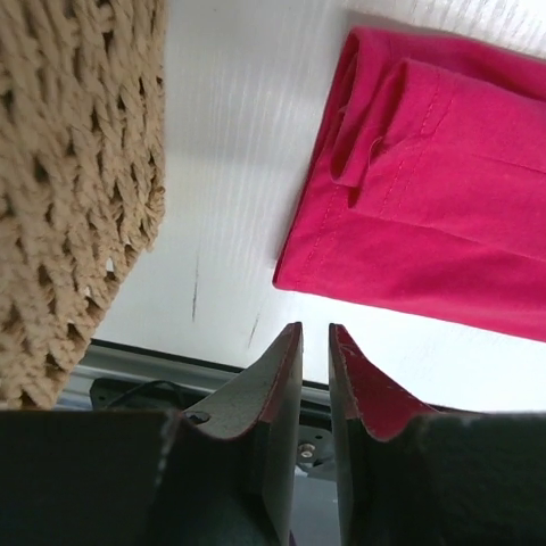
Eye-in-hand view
Camera depth of the woven basket at (59, 96) relative to the pink cloth at (494, 188): closer.
In image coordinates, the gripper lies on the following side of the woven basket at (59, 96): right.
Since the pink cloth at (494, 188) won't move, the woven basket at (59, 96) must go to the right in the image to meet it.
